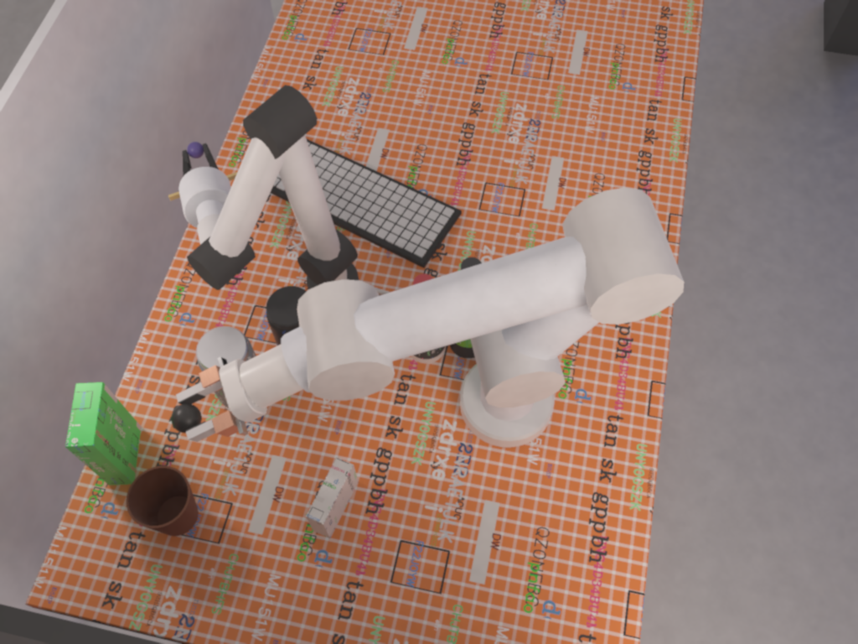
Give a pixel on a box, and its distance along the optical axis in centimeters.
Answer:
(103, 433), 116.4 centimeters

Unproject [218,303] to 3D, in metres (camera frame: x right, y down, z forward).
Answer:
(-0.352, -0.030, 1.420)

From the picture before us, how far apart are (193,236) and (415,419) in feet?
1.711

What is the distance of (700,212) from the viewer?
2483mm

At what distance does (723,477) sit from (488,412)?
1.072m

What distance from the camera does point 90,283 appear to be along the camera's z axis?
1717 mm

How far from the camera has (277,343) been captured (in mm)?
1297

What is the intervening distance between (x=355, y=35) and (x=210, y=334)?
77.9 cm

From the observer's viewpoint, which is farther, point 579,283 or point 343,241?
point 343,241

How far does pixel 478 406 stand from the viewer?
1.287 meters

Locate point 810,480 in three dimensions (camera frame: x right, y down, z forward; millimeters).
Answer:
(942, 390, 2099)

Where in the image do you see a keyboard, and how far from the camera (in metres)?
(379,206), 1.488 metres

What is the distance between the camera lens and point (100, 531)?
1.242 m

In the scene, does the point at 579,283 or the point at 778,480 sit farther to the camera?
the point at 778,480

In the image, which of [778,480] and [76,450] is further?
[778,480]

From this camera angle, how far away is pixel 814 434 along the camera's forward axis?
2.154 meters

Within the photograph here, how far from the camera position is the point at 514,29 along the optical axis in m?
1.710

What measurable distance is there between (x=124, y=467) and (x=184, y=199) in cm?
40.5

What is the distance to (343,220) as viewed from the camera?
1480mm
